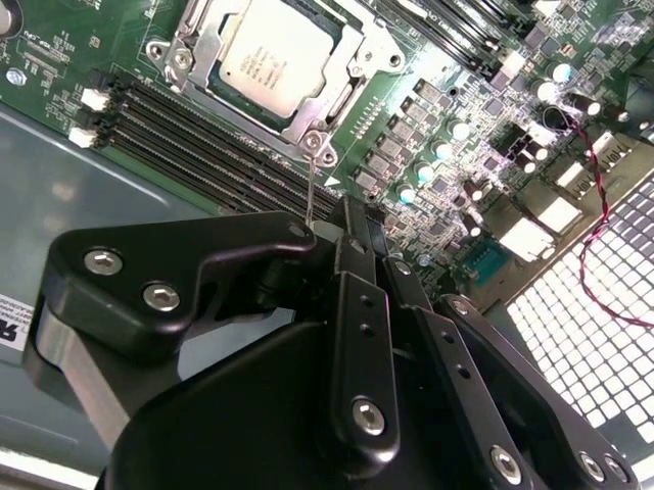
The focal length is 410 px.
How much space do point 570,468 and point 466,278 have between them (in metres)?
0.174

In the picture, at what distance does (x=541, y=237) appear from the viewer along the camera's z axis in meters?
0.199

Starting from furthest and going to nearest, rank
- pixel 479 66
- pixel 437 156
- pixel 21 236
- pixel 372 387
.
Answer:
pixel 21 236, pixel 437 156, pixel 479 66, pixel 372 387

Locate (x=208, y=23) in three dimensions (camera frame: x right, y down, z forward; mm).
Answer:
(-50, -94, 172)

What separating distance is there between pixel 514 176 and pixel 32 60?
0.801 ft

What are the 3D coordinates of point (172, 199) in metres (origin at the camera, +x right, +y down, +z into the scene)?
(-0.083, -0.023, 0.217)

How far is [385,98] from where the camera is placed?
0.637ft

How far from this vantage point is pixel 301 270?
109 millimetres

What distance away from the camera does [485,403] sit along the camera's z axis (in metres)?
0.077

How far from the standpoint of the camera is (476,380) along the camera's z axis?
0.275 ft

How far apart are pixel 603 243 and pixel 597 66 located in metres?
0.083

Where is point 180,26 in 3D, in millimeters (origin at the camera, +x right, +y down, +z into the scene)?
(-63, -95, 174)

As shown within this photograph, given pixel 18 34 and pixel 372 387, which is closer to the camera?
pixel 372 387

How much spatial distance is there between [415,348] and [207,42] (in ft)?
0.514

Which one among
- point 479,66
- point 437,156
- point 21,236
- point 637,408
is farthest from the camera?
point 21,236

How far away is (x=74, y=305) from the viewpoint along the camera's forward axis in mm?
67

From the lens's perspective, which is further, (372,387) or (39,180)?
(39,180)

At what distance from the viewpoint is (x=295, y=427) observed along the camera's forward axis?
0.212 ft

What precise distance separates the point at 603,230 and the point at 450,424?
6.21 inches

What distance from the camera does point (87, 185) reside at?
0.671 ft

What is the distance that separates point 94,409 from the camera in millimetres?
67

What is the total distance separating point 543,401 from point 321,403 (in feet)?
0.184

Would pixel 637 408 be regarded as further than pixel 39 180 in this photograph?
No
